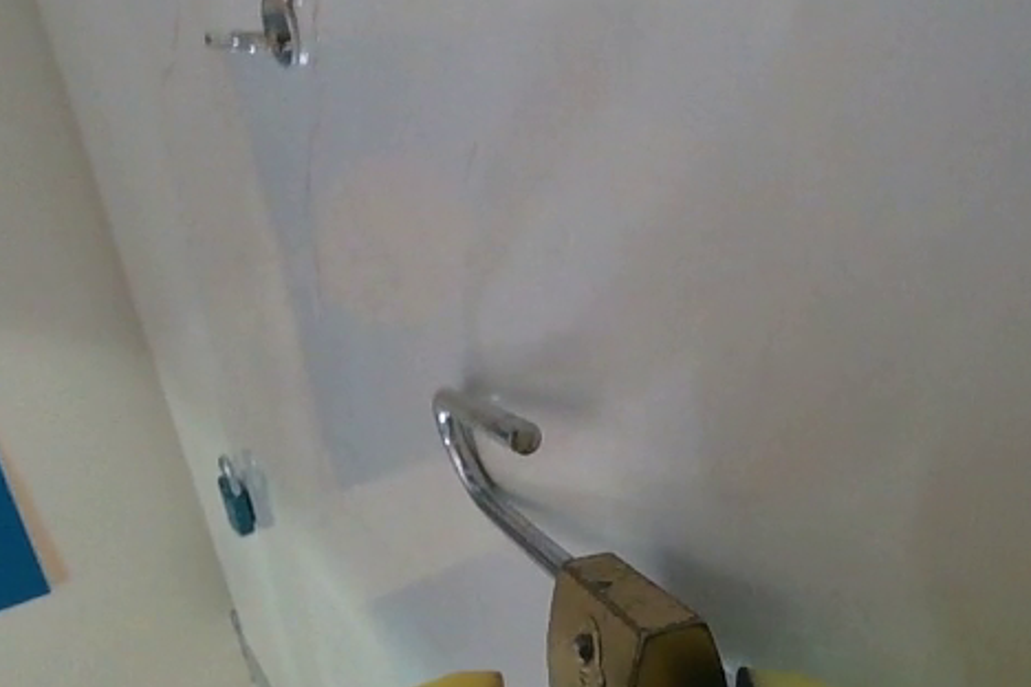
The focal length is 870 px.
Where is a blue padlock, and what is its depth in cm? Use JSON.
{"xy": [234, 494], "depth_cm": 43.7}
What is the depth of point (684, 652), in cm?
8.5
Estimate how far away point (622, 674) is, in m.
0.087
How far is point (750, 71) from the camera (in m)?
0.074
